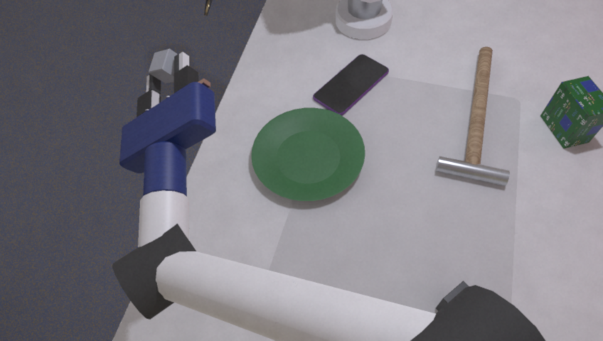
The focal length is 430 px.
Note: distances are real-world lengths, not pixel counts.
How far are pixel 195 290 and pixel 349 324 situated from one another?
0.446 feet

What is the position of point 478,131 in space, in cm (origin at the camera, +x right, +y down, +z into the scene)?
(30.3, -6.7, 73.9)

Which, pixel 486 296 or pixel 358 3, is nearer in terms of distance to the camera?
pixel 486 296

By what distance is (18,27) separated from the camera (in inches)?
78.72

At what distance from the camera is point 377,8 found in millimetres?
885

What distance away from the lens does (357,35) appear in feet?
2.969

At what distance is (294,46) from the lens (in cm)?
91.5

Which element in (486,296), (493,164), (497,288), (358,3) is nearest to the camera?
(486,296)

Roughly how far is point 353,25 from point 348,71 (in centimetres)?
11.0

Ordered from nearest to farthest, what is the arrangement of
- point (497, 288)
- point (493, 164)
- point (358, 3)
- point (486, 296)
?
point (486, 296) → point (497, 288) → point (493, 164) → point (358, 3)

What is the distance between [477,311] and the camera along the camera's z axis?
0.768 ft

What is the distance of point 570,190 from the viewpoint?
0.699m

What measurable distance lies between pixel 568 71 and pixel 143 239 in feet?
2.729

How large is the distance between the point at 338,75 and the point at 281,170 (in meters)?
0.239

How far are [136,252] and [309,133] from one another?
45.3 cm

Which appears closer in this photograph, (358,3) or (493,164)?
(493,164)

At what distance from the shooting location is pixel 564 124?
723 mm

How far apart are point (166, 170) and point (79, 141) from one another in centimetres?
138.2

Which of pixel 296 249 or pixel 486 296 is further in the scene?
pixel 296 249

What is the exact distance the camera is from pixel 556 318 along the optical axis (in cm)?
59.5

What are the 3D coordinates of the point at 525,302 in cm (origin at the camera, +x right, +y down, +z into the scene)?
(31.5, 18.6, 60.8)

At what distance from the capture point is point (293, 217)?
699mm

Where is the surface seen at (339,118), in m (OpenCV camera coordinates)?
(0.069, -0.094, 0.780)
